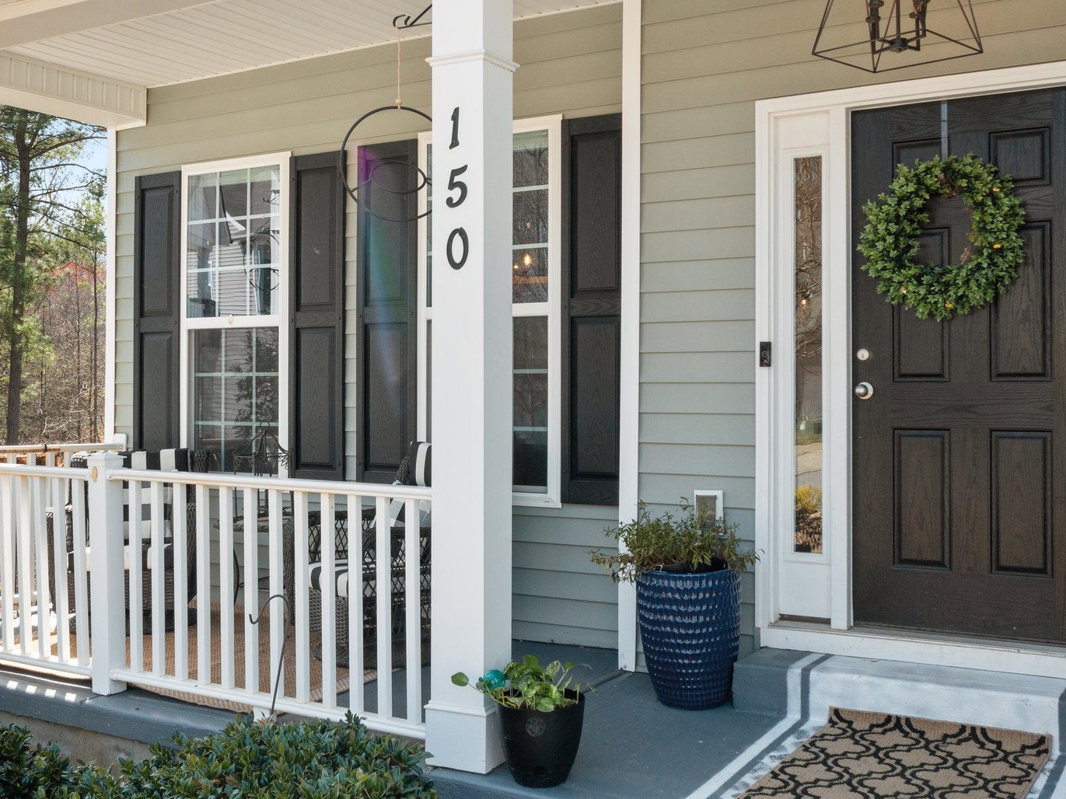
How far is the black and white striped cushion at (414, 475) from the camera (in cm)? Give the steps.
Edges: (424, 441), (421, 526)
Actual size ≈ 37.9 cm
Apparent size = √((424 − 421)² + (526 − 441)²) = 85 px
Focal length ≈ 1120 px
Depth = focal length × actual size / apparent size = 1120 × 37.9 / 85 = 499.4 cm
